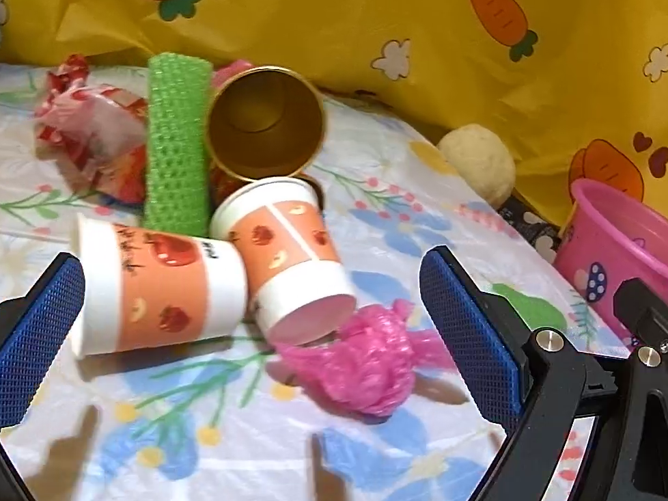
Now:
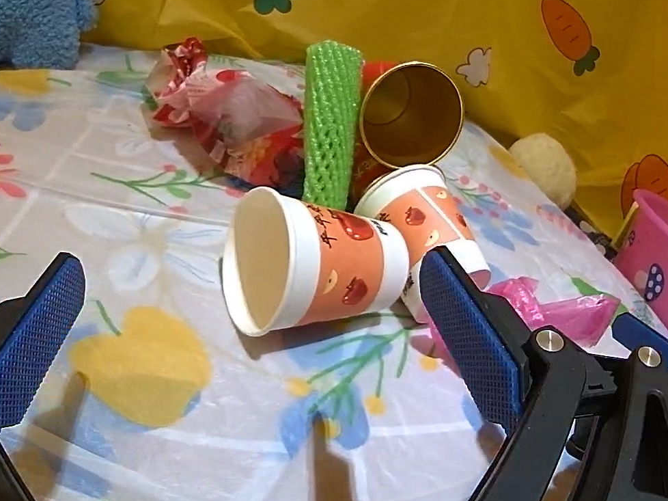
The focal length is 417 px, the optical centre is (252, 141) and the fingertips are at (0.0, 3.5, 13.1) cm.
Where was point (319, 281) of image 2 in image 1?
[122, 310]
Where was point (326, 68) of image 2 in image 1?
[162, 82]
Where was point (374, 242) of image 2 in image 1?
[196, 268]
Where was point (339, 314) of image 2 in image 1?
[169, 340]
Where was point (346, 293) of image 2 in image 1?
[161, 321]
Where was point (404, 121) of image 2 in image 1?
[278, 128]
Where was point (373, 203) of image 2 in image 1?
[223, 220]
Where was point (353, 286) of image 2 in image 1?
[169, 314]
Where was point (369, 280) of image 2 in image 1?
[190, 308]
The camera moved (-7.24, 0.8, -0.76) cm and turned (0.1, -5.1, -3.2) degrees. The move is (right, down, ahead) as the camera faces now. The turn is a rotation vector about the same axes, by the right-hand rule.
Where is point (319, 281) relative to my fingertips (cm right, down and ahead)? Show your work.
In image 1: (122, 310)
Lens distortion: too large to triangulate
Depth by eye ~ 17.0 cm
Right of the camera ~ 2.9 cm
Down from the camera ~ 6.0 cm
Offset = (right, down, depth) - fingertips = (2.9, 6.0, 17.0) - (0.0, 3.5, 13.1) = (2.9, 2.5, 3.9) cm
Between the fingers? no
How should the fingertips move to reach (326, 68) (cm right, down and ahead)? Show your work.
In image 1: (162, 82)
Lens distortion: small
With the camera's turn undone = (162, 82) rotated by (-0.1, 5.1, 3.2) degrees = (204, 80)
Shift in x = 204 - 326 = -122 px
Pixels from centre = 204 - 252 = -48 px
Depth = (focal length * move right - pixels from centre * move ahead) / shift = (417 * (-7.24) - (-48) * (-0.76)) / (-122) = (-3019.08 - 36.48) / (-122) = -3055.56 / (-122) = 25.0 cm
Right of the camera ~ 4.6 cm
Down from the camera ~ -4.5 cm
Offset = (right, down, depth) - fingertips = (4.6, -4.5, 25.0) - (0.0, 3.5, 13.1) = (4.6, -8.0, 11.9) cm
Between the fingers? no
